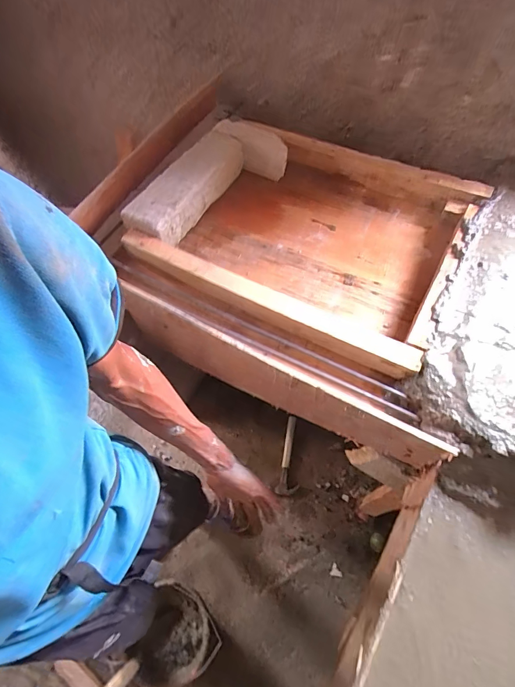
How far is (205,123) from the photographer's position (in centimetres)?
101.7

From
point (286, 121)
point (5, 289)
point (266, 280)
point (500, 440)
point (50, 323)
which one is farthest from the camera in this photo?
point (286, 121)

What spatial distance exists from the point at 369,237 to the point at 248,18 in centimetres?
58.5

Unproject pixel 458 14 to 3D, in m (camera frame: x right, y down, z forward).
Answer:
(0.334, -0.547, 0.621)

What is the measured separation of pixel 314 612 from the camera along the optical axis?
1.17m

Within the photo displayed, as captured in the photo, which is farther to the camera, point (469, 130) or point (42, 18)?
point (42, 18)

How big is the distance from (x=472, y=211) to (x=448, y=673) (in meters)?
0.69

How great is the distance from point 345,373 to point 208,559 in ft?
3.38

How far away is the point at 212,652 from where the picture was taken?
1004 mm

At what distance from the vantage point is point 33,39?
3.484 ft

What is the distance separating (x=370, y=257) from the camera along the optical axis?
699 millimetres

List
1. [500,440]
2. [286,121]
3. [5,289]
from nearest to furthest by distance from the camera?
[5,289] → [500,440] → [286,121]

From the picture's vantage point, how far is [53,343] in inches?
9.72

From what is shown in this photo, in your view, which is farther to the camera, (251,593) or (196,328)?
(251,593)

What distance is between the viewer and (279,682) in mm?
1078

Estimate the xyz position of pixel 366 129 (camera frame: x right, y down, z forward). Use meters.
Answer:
(0.252, -0.496, 0.858)

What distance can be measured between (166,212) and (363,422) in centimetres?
49.3

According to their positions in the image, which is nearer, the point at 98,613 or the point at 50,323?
the point at 50,323

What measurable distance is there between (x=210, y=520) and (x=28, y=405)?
118.3 cm

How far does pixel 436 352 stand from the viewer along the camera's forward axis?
542 mm

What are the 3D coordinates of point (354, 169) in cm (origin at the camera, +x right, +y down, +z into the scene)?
(20.7, -37.3, 79.2)

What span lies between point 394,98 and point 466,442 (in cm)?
72.0

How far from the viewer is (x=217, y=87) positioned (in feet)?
3.13
